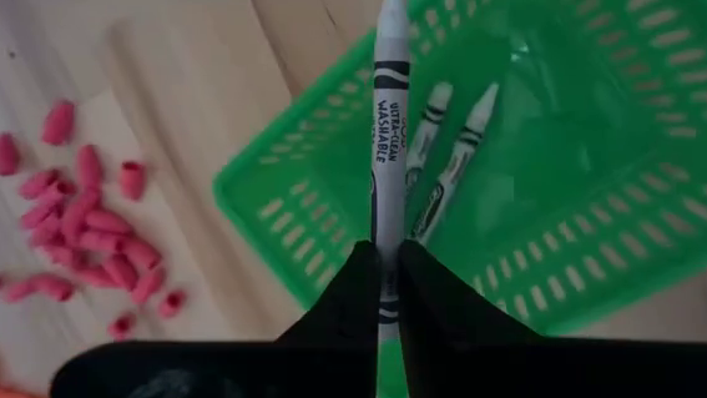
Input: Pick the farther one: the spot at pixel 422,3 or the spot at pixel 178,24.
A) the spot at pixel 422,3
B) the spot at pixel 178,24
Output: B
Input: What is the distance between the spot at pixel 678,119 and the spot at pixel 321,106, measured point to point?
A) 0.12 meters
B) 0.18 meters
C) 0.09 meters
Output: A
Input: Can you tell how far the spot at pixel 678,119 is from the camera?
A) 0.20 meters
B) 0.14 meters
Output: B
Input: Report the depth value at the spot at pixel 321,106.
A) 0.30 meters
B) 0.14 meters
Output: B
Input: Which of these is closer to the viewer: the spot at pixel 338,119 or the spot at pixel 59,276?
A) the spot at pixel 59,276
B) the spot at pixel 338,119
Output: B
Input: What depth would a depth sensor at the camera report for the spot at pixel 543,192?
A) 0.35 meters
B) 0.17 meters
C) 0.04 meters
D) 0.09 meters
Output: B
